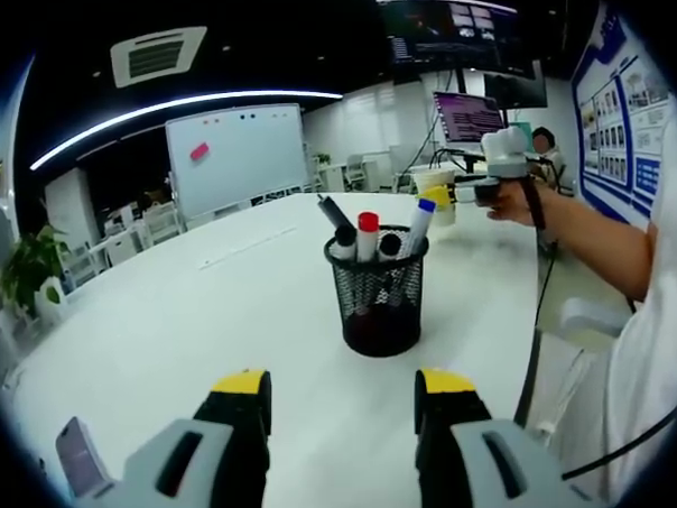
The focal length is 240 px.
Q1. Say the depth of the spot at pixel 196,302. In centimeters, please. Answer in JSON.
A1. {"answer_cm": 34.6}

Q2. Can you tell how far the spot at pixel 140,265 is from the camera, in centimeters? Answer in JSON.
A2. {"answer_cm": 62.6}

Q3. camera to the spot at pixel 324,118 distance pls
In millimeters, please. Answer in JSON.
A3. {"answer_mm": 5653}

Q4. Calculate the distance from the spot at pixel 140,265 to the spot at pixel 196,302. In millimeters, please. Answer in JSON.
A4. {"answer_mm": 547}

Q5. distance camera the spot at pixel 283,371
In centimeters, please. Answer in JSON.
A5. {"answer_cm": 20.0}

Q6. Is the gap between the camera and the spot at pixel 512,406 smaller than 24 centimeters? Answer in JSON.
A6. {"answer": true}

